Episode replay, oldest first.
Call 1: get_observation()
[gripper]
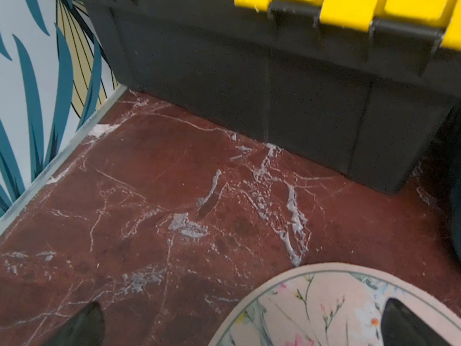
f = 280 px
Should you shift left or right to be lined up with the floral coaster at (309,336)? Right
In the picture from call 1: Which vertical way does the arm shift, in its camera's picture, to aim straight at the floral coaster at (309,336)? Down
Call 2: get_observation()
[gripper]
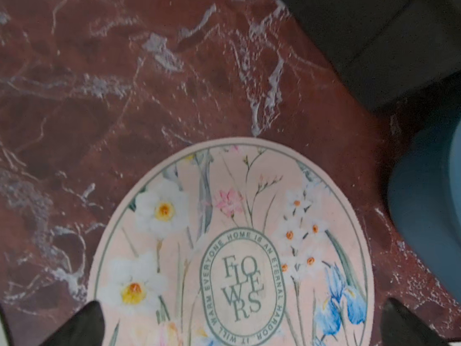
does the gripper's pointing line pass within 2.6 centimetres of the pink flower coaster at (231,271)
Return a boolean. False
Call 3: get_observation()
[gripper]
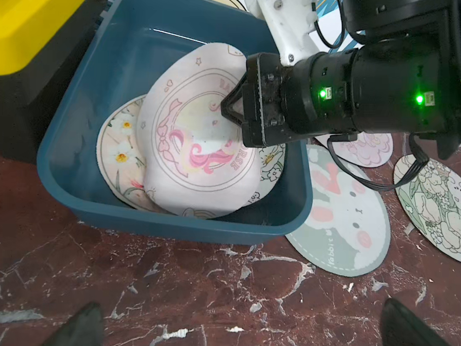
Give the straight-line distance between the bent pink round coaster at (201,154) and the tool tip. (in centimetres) 21.7 centimetres
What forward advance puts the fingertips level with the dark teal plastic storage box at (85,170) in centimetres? 19.0 centimetres
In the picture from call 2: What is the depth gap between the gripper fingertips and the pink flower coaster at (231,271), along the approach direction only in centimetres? 6.4 centimetres
